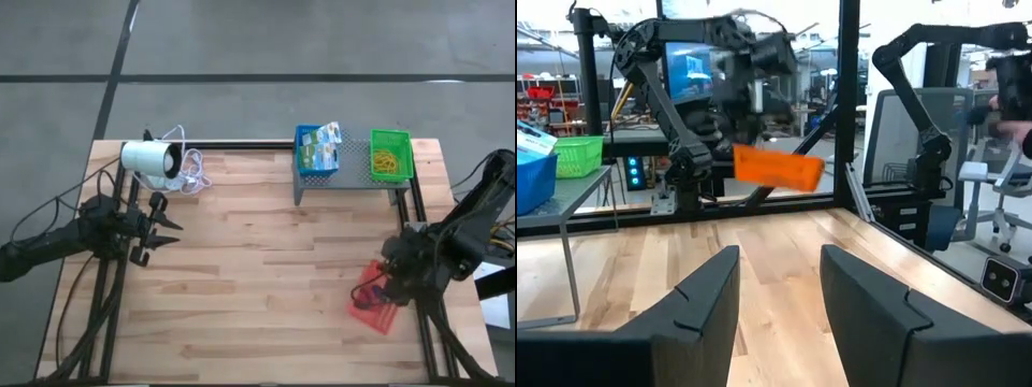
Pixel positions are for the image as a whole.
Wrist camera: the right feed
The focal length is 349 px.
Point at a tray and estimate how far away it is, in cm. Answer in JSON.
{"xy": [775, 170], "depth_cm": 56.8}
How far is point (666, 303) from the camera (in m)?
0.068
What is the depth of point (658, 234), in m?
0.689
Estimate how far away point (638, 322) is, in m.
0.061
